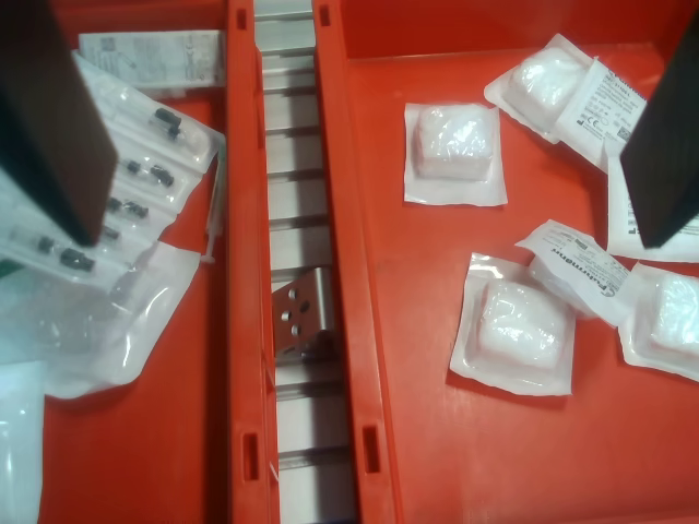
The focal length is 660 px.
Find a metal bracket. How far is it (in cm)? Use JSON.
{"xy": [301, 305], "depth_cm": 39.8}
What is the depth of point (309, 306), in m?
0.39
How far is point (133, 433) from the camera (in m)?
0.39
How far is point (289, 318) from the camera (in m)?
0.40
